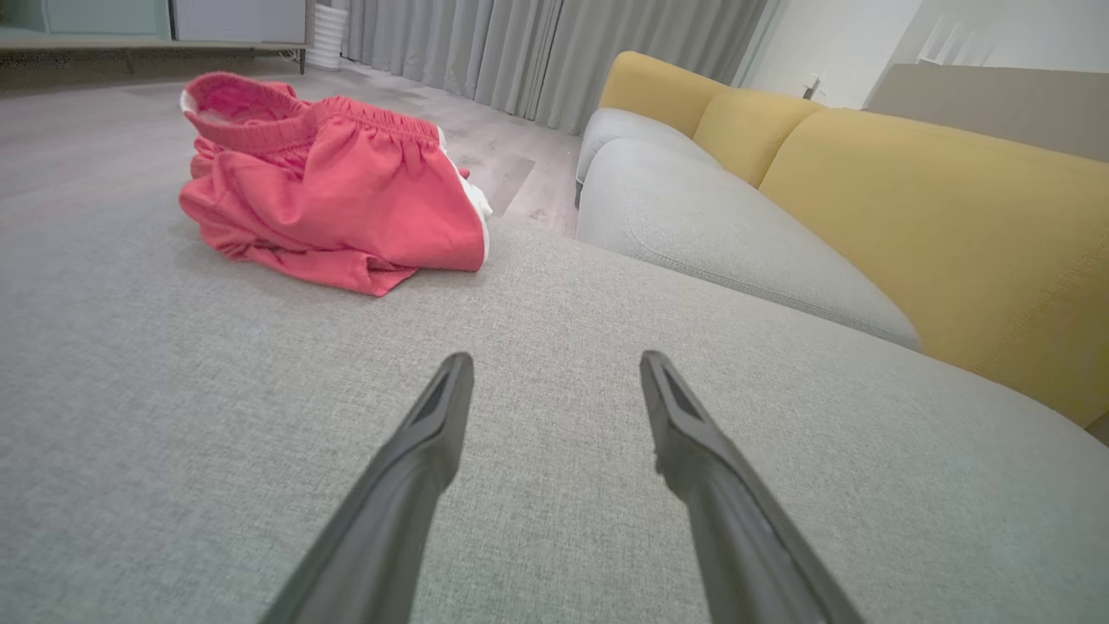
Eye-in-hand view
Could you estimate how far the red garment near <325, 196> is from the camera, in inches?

9.2 inches

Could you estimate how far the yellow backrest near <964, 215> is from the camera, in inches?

28.9 inches

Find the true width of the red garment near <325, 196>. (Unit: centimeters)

11.4 centimeters

